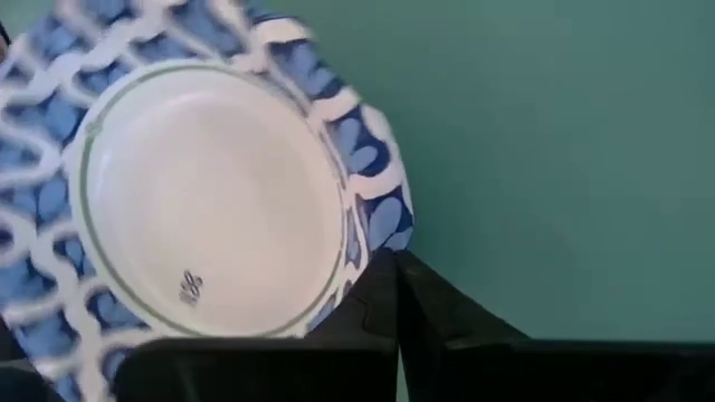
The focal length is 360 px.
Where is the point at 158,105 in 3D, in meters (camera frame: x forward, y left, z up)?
(0.173, 0.098, 0.048)

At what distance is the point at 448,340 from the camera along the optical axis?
58mm

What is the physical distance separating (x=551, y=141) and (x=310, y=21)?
0.113m

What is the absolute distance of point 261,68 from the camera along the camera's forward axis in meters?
0.146

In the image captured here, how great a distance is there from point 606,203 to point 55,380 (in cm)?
23.6

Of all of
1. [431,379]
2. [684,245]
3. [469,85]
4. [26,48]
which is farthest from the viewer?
[26,48]

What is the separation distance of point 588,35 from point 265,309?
0.534 ft

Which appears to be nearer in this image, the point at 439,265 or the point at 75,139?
the point at 439,265

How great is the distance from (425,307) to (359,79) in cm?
10.7

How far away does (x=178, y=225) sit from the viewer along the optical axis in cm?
18.3

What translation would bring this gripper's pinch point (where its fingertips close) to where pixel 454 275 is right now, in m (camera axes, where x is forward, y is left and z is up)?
(0.025, -0.025, -0.008)

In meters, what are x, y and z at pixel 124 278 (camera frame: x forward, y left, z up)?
(0.183, 0.121, -0.039)

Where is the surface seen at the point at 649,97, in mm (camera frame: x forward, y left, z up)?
(103, -84, 31)

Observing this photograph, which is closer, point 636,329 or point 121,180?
point 636,329

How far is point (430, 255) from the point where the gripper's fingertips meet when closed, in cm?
3.4

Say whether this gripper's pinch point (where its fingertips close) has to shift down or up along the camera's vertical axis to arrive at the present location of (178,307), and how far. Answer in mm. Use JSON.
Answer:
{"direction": "down", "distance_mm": 34}

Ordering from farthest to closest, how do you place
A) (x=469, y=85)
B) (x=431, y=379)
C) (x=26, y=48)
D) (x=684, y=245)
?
1. (x=26, y=48)
2. (x=469, y=85)
3. (x=684, y=245)
4. (x=431, y=379)

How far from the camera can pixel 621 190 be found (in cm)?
10.7

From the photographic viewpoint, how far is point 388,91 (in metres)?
0.142

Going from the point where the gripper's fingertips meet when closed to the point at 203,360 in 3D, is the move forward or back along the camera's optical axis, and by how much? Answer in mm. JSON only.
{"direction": "back", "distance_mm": 75}

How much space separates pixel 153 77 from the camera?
16.7cm

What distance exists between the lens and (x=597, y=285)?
0.364 feet

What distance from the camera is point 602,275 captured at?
110 millimetres

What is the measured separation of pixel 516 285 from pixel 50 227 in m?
0.216

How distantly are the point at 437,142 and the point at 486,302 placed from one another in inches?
2.38

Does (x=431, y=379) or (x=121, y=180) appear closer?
(x=431, y=379)

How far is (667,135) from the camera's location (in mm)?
101
